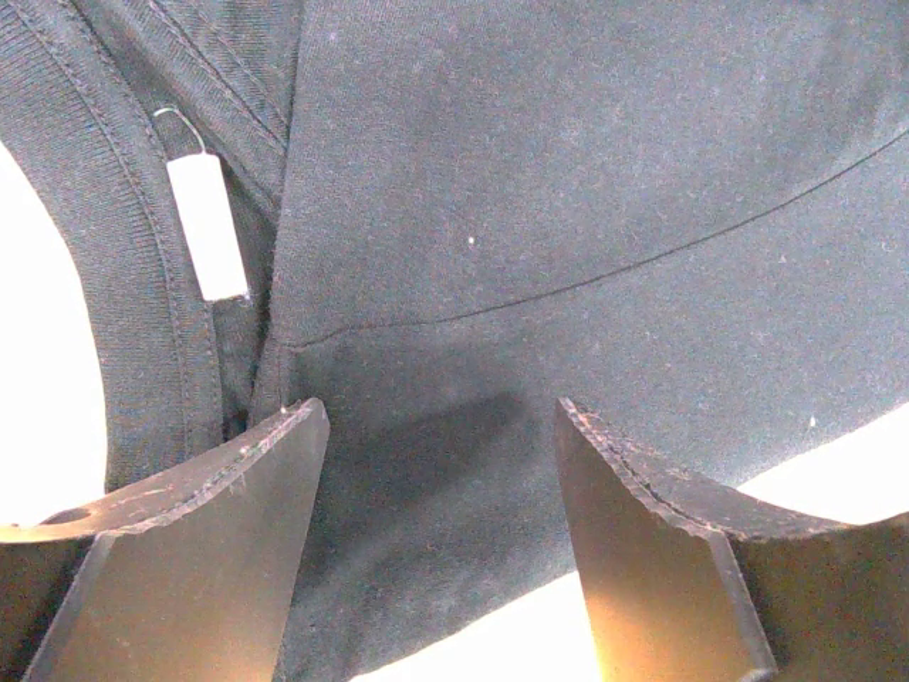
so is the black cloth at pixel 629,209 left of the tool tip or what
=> no
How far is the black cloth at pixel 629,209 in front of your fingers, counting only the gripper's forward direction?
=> It's 5.5cm.
